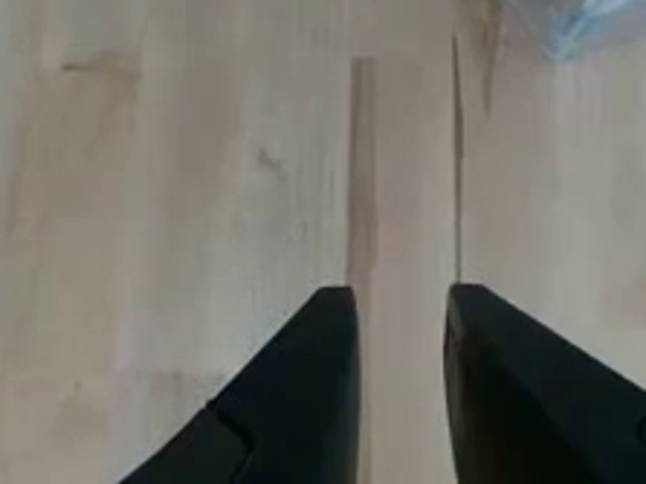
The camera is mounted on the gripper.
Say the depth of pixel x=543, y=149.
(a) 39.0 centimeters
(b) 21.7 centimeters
(a)
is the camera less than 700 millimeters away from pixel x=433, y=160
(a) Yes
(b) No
(a)
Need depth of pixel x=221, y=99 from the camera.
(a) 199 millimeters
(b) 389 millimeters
(b)
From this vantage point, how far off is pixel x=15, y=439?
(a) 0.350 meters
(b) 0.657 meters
(a)
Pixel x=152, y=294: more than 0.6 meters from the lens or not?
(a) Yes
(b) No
(b)
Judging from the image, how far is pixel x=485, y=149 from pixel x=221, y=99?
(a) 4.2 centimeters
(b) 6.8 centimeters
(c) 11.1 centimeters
(c)
